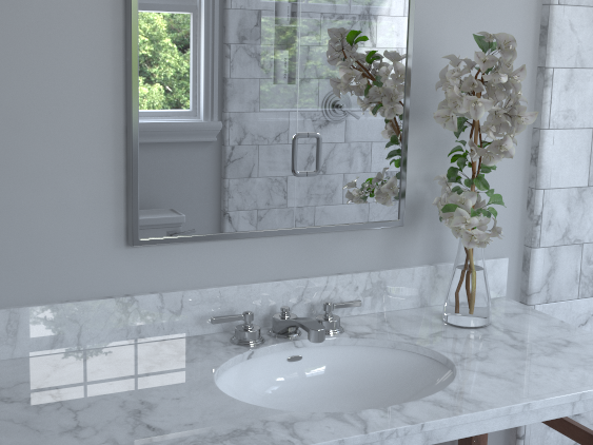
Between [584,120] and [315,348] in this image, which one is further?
[584,120]

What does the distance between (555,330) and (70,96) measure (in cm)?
125

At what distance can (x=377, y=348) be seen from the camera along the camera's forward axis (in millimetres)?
2167

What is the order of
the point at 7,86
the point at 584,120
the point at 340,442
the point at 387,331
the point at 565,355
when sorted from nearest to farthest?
the point at 340,442
the point at 7,86
the point at 565,355
the point at 387,331
the point at 584,120

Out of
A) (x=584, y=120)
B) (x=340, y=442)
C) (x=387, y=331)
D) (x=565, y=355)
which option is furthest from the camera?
(x=584, y=120)

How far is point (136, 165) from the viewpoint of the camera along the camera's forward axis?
2.00 meters

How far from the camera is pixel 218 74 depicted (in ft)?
6.72

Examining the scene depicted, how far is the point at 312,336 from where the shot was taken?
2018 millimetres

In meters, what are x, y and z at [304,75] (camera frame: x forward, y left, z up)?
(2.14, -0.02, 0.34)

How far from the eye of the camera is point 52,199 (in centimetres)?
197

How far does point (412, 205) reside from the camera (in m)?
2.37

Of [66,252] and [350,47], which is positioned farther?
[350,47]

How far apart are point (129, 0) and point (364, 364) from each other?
96 cm

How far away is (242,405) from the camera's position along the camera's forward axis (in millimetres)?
1764

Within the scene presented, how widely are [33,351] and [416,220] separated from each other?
38.7 inches

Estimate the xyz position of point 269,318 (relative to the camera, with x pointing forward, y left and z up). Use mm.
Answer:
(2227, 65, -229)

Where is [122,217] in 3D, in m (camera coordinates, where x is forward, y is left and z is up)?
(2.04, 0.38, 0.01)

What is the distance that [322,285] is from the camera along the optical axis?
227cm

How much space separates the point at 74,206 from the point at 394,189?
2.55 feet

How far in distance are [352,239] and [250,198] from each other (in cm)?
31

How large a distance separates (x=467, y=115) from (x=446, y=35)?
31 centimetres

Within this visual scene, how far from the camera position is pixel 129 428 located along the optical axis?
5.42 feet

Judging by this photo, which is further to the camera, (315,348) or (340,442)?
(315,348)
